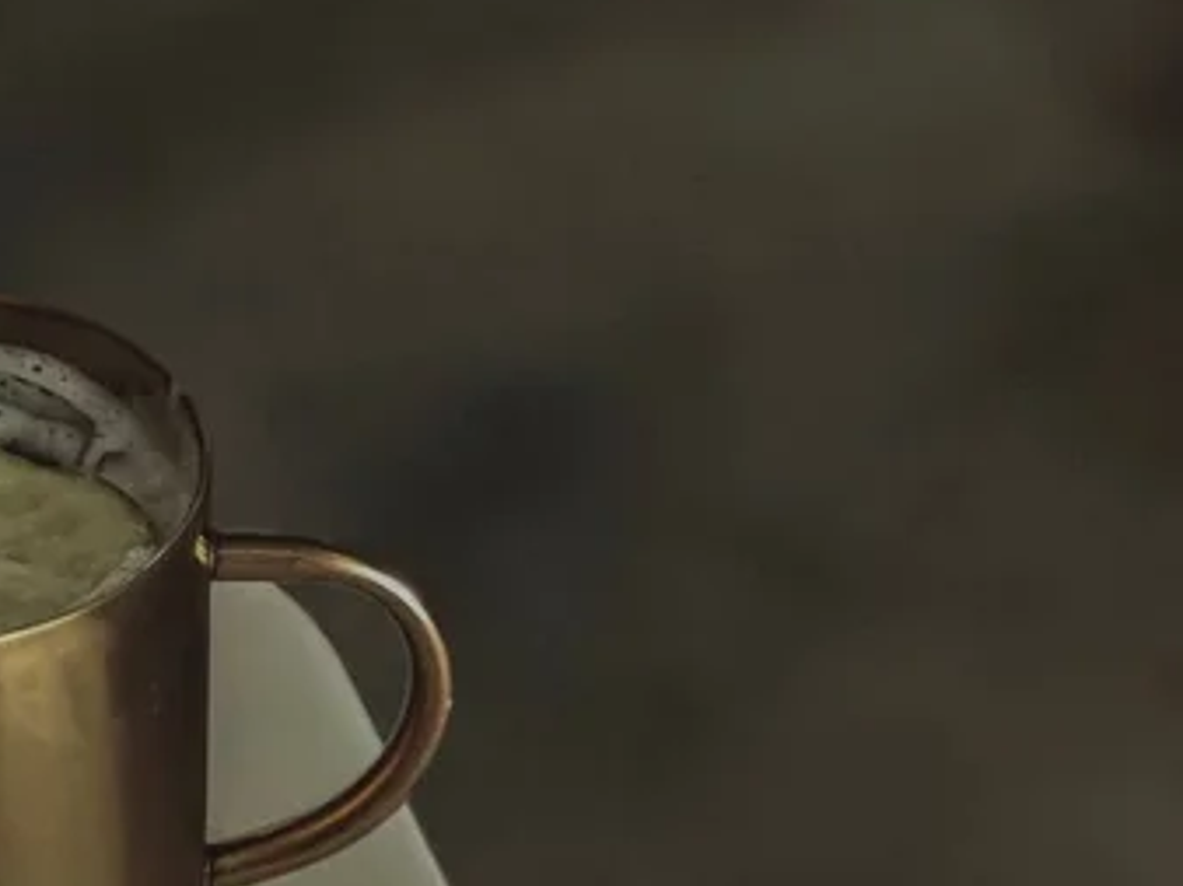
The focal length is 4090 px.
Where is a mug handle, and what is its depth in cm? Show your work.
Pixel: (393, 754)
Opposite edges: (320, 859), (355, 558)
Apparent size = sqrt((355 - 320)^2 + (859 - 558)^2) = 303 px
Physical size: about 4.5 cm
Depth = focal length * physical size / apparent size = 4090 * 4.5 / 303 = 60.7 cm
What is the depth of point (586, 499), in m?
0.820
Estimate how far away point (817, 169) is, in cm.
80.1
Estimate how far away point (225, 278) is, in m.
0.759
